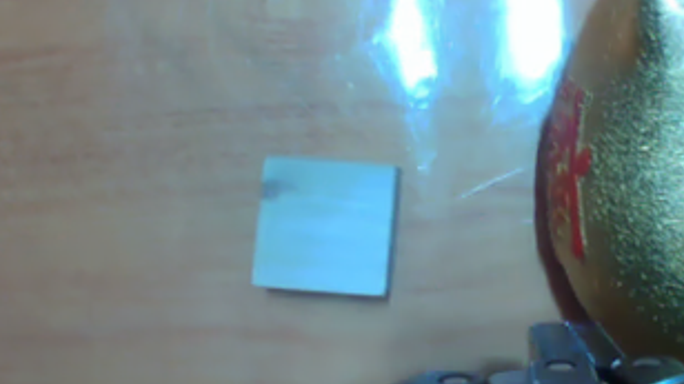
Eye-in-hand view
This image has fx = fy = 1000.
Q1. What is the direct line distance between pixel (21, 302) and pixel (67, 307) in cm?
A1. 2.0 centimetres

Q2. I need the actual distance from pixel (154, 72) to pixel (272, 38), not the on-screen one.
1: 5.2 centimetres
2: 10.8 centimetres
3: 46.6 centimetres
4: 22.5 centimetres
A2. 1

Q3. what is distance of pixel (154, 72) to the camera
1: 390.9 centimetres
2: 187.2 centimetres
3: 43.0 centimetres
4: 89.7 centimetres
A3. 3

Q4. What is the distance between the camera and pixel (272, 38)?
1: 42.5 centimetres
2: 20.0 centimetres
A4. 1

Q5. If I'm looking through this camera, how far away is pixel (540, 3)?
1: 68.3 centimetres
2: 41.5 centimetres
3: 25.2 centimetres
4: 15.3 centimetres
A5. 2

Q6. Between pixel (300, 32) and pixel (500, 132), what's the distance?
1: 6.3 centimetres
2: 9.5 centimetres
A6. 2

